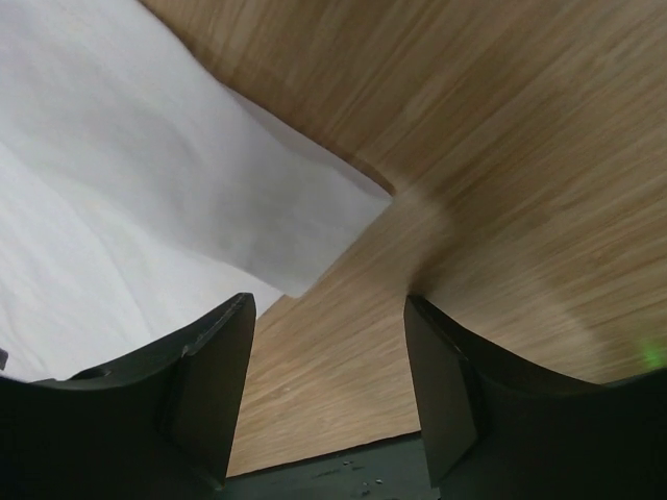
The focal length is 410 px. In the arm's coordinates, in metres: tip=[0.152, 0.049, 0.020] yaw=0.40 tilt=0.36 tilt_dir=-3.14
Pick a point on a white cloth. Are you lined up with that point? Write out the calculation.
White cloth: at (158, 197)
Where the gripper would land: (335, 281)
Offset right in the image ≈ -0.070 m
Offset up in the image ≈ 0.024 m
Image right, in the arm's axes = (cos(yaw), sin(yaw)) = (cos(0.40), sin(0.40)) = (0.921, 0.389)
Image up, in the arm's axes = (-sin(yaw), cos(yaw)) = (-0.389, 0.921)
Move = offset right · image right + offset up · image up = -0.070 · (0.921, 0.389) + 0.024 · (-0.389, 0.921) = (-0.074, -0.005) m
Goal = tip + move = (0.152, 0.049) + (-0.074, -0.005) = (0.078, 0.044) m
Length of the move = √((-0.074)² + (-0.005)²) = 0.074 m
Lined up (within 0.02 m)? 0.074 ≥ 0.02, so no
